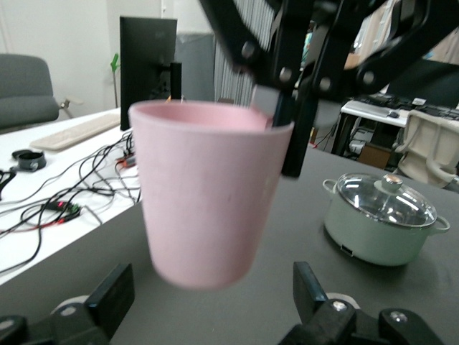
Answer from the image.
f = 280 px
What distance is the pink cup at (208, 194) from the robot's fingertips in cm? 7.3 cm
